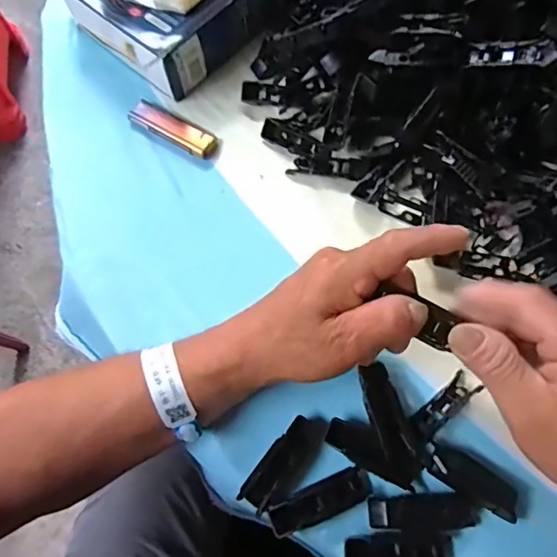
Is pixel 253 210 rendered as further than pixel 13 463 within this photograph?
Yes

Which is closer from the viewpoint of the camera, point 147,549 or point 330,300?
point 330,300

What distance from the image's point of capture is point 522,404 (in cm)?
26.6

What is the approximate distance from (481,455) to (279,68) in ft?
1.18

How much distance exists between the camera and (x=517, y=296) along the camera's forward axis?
0.927 ft

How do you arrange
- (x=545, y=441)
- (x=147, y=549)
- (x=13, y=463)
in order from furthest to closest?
(x=147, y=549) → (x=13, y=463) → (x=545, y=441)

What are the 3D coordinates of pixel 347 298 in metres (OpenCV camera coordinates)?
(0.040, 0.012, 0.293)

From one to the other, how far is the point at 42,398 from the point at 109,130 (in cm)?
24.1

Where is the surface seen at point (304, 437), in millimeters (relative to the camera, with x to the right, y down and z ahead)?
(18, 107, 344)

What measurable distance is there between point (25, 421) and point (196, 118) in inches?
11.13

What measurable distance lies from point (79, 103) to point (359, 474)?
1.278 ft

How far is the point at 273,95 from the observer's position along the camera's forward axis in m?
0.45

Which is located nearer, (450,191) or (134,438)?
(134,438)

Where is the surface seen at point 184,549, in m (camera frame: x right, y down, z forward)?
(-0.110, 0.318, 0.596)

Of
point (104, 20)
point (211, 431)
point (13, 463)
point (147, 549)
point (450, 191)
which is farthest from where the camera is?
point (147, 549)

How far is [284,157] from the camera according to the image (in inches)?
17.05

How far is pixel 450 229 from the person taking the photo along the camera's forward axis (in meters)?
0.30

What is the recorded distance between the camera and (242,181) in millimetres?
430

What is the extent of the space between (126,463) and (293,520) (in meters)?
0.12

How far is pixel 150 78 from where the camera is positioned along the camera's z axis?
0.45m

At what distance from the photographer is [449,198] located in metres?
0.40

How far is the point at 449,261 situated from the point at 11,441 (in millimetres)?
326

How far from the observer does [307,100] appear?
45.0 cm
